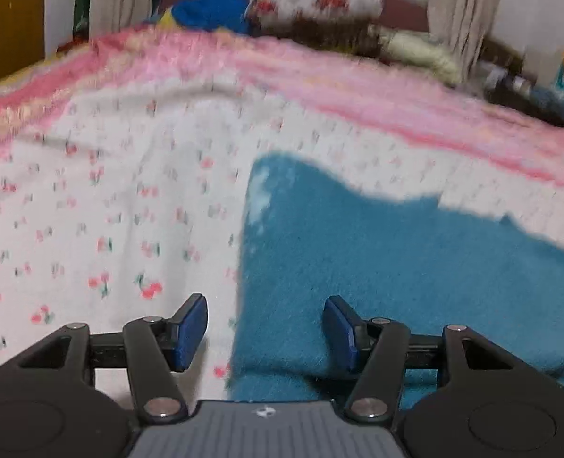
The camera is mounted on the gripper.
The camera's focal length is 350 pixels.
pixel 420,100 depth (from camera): 69.0 centimeters
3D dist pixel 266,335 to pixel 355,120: 41.9 centimeters
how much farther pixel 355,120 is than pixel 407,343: 40.3 centimeters
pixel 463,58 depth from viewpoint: 163.8 centimeters
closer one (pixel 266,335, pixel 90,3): pixel 266,335
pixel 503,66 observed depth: 155.2 centimeters
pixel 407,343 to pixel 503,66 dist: 213.7 centimeters
